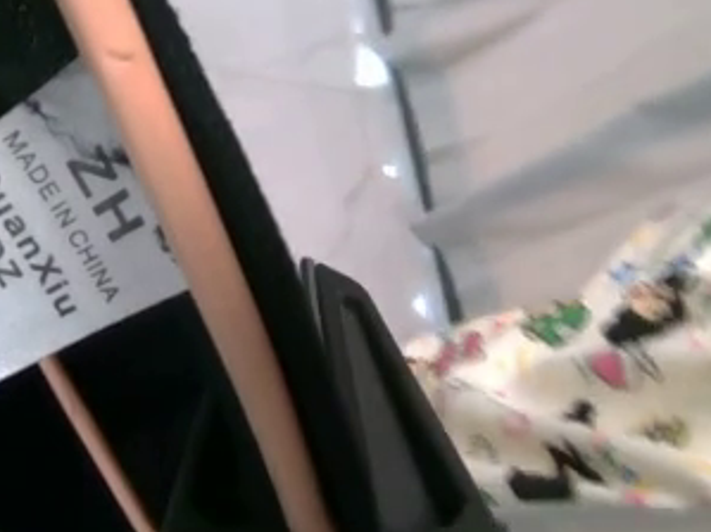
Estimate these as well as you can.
the point at (243,41) camera depth: 1.5 m
dist the point at (543,108) to the point at (422,10): 0.3 m
the point at (407,288) depth (from camera): 1.6 m
camera-to-point at (519,39) distance: 1.6 m
camera depth of the point at (248,108): 1.5 m
